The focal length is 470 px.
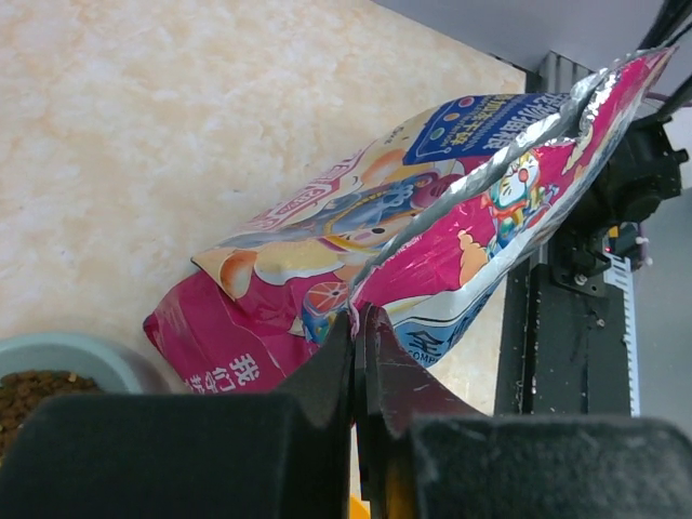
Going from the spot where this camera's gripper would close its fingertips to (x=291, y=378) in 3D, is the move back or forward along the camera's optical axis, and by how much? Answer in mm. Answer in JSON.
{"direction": "back", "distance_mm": 55}

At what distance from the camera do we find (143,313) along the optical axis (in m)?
0.394

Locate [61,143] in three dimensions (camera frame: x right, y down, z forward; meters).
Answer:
(-0.263, -0.108, 0.438)

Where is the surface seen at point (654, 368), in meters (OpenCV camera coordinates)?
(0.347, 0.122, 0.508)

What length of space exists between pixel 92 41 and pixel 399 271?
1.663 ft

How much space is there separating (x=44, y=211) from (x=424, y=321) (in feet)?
1.262

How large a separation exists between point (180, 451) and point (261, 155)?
478 mm

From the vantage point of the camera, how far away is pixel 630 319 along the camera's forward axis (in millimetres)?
528

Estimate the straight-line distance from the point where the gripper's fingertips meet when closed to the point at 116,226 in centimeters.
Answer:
34.4

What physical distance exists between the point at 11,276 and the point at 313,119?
0.326 meters

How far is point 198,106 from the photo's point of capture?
49.8 cm

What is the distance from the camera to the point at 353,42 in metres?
0.606

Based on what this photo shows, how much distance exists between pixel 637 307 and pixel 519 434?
602 millimetres

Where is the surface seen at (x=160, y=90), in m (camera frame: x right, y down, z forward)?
(-0.194, -0.177, 0.494)

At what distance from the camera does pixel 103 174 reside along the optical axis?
0.436m

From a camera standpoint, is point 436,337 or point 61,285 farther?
point 61,285

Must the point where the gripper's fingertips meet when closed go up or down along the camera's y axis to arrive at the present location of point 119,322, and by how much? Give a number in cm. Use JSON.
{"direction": "down", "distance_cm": 3.2}

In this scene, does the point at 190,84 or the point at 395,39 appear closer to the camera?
the point at 190,84

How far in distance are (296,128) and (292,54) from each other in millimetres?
113

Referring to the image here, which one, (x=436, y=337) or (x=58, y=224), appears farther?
(x=58, y=224)

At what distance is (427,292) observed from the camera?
151 mm

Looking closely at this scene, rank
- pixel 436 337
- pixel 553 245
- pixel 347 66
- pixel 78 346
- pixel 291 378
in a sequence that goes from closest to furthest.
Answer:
pixel 291 378, pixel 436 337, pixel 78 346, pixel 553 245, pixel 347 66

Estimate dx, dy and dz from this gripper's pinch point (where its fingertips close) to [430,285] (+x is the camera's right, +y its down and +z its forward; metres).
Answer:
(0.022, -0.011, 0.002)

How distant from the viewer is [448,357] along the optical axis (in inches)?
17.71

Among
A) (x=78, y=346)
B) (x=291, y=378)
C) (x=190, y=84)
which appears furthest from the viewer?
(x=190, y=84)

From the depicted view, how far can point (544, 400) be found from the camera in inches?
17.96

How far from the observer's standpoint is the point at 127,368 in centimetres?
32.6
